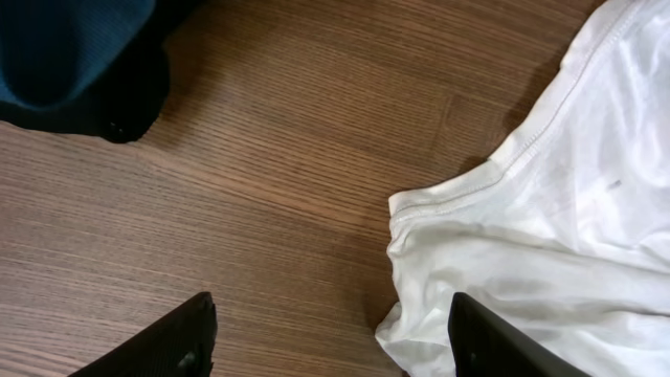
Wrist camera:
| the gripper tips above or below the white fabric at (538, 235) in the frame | below |
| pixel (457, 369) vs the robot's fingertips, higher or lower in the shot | lower |
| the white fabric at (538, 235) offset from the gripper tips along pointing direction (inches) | 5 |
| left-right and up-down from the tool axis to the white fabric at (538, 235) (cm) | 14 right, 5 down |
